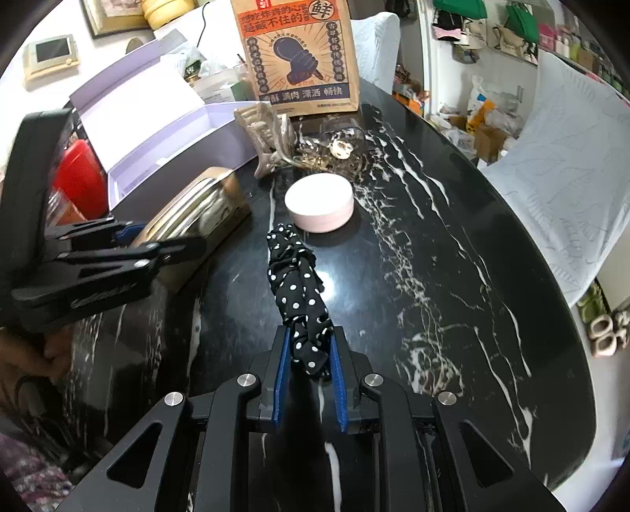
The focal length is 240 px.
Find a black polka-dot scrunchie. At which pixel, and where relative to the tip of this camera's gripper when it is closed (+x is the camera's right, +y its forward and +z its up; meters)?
(297,288), offset (-0.008, -0.005, 0.027)

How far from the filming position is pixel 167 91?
315 millimetres

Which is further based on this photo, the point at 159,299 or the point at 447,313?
the point at 159,299

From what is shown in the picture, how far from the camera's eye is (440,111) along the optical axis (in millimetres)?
1485

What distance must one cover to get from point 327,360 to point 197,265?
130mm

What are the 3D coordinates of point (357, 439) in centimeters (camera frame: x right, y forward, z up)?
(2.3, 9.6, -8.3)

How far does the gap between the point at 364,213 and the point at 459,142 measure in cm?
185.5

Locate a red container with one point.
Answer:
[81, 177]

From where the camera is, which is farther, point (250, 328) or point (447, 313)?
point (250, 328)

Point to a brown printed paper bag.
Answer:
[295, 55]

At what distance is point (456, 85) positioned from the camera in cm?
126.7

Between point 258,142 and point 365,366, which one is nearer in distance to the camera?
point 365,366

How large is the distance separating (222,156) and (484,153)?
1.733 metres

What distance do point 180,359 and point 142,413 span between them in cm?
5.6

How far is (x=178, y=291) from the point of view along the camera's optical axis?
0.172m

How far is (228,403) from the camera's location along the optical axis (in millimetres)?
64

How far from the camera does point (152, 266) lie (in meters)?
0.114

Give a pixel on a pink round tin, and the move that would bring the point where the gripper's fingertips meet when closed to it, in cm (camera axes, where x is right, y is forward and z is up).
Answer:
[319,203], offset (0.5, 3.3, 8.1)

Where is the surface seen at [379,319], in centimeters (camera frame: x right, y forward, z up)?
(3.9, 13.1, -2.8)

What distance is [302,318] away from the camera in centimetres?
11.4

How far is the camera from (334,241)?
16.8cm
